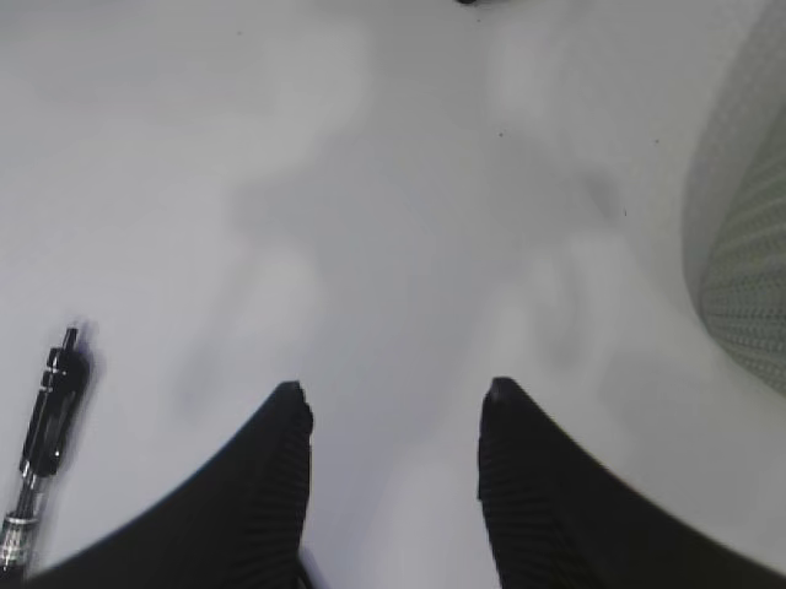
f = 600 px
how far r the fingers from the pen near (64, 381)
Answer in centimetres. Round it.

The fingertips are 18 centimetres from the pen near (64, 381).

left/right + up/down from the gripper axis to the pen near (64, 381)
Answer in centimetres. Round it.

To center the pen near (64, 381) on the tool axis, the gripper moves 13 centimetres left and 6 centimetres down.

